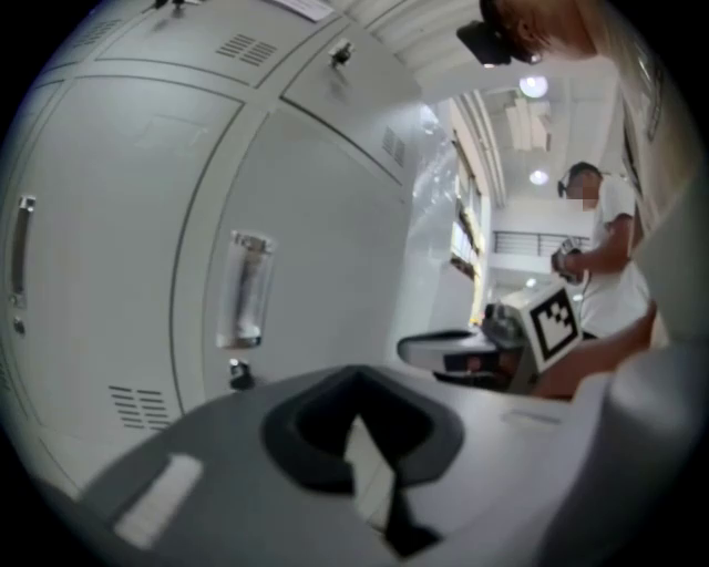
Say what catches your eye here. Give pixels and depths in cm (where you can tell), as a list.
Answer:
- locker door (322, 245): 20.9 cm
- recessed handle (242, 290): 15.2 cm
- small lock (239, 374): 15.5 cm
- white shirt (603, 238)

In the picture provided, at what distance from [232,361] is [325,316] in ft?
0.422

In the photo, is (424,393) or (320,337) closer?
(424,393)

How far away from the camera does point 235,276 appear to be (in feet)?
0.476

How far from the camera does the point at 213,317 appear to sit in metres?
0.133

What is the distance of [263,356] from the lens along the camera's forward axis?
0.173 meters

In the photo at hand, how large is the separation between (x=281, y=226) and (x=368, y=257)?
143 millimetres

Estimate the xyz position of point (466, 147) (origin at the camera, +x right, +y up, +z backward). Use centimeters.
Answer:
(240.9, 298.6, -262.8)

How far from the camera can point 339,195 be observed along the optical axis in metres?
0.213

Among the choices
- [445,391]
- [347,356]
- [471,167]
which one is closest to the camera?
[445,391]

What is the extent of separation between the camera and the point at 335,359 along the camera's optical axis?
24.9 cm

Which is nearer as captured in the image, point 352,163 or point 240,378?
point 240,378

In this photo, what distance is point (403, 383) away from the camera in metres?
0.074

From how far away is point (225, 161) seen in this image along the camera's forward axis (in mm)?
115

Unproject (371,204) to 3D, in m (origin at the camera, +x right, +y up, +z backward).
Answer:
(0.025, 0.131, -0.256)

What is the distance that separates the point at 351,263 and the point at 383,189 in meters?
0.147

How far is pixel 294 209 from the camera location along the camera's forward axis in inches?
6.89

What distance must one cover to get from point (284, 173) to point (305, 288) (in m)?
0.138
